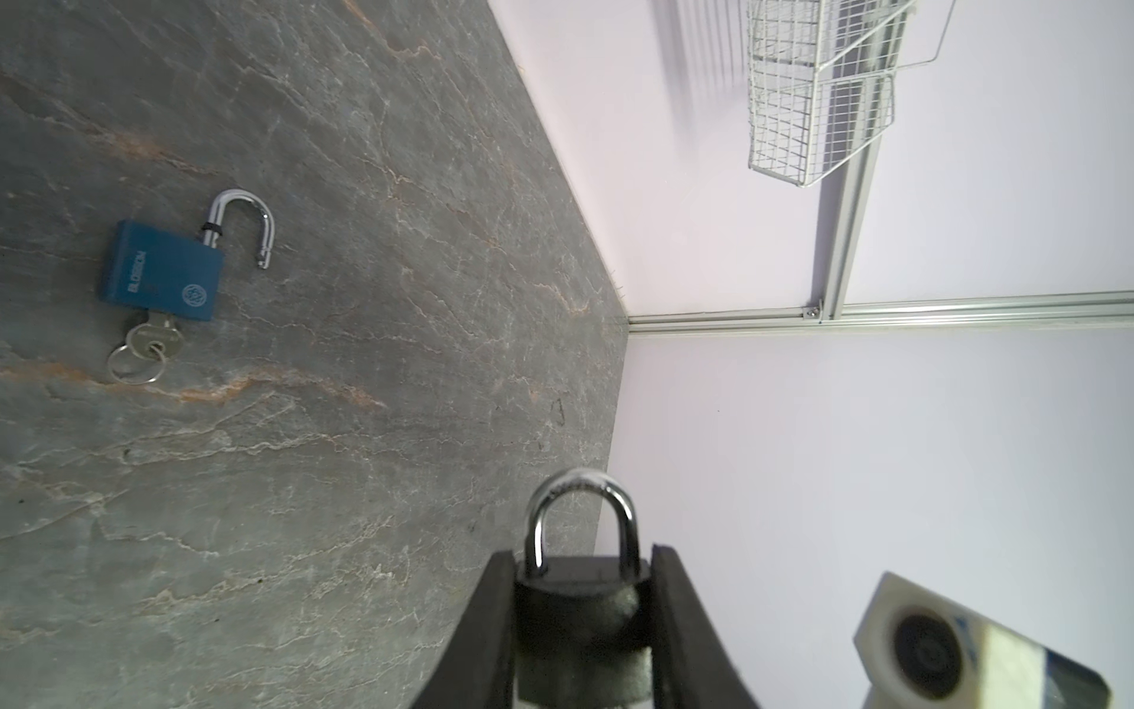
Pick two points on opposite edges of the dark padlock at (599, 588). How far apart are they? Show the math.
Physical span ≈ 2.8 cm
Opposite edges: (515, 589), (649, 588)
Apparent span = √((649 − 515)² + (589 − 588)²) = 134 px
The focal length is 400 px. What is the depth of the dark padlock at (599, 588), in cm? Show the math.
Distance from the camera = focal length × physical span / apparent span = 400 × 2.8 / 134 = 8.4 cm
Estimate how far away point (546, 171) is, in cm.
54.3
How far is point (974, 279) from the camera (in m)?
0.643
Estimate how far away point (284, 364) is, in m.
0.242
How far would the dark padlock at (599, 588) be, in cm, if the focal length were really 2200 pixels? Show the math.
Distance from the camera = focal length × physical span / apparent span = 2200 × 2.8 / 134 = 46.0 cm
